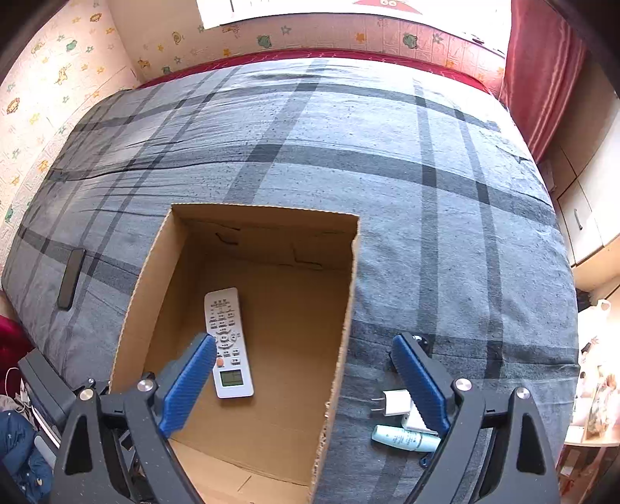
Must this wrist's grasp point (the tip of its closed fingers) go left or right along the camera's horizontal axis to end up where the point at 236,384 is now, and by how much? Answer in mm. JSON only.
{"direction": "left", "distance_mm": 81}

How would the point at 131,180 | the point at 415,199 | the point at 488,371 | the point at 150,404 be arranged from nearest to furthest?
the point at 150,404 < the point at 488,371 < the point at 415,199 < the point at 131,180

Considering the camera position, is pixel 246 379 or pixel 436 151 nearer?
pixel 246 379

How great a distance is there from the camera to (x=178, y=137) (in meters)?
0.497

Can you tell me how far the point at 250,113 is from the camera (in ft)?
1.604

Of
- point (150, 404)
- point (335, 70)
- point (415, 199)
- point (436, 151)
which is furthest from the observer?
point (335, 70)

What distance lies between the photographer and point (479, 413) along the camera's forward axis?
54 mm

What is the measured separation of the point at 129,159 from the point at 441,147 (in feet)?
2.633

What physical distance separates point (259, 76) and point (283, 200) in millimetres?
547

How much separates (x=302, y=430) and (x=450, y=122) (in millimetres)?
680

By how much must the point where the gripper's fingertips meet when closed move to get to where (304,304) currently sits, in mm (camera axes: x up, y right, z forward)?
(-8, -3, 165)

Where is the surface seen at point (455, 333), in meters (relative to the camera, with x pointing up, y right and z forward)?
(-0.084, 0.195, 0.258)

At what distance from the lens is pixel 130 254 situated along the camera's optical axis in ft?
1.182

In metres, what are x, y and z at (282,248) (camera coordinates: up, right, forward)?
(0.024, -0.027, 0.280)

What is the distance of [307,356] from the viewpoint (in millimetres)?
268

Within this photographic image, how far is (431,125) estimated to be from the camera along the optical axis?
0.420 metres

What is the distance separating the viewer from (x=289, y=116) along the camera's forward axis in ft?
1.510

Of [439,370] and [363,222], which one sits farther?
[363,222]

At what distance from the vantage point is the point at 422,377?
81 mm

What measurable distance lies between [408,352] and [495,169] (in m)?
0.515

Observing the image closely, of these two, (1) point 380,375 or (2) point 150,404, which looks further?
(1) point 380,375

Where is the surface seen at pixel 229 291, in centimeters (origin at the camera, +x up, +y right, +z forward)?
(-2.8, -9.5, 28.6)

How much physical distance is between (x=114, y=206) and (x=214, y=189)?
295 millimetres

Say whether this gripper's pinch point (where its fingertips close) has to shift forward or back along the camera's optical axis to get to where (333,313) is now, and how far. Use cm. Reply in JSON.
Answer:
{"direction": "forward", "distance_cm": 15.7}

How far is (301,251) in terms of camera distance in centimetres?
28.3

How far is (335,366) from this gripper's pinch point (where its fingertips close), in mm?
156

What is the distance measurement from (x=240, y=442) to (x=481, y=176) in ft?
1.966
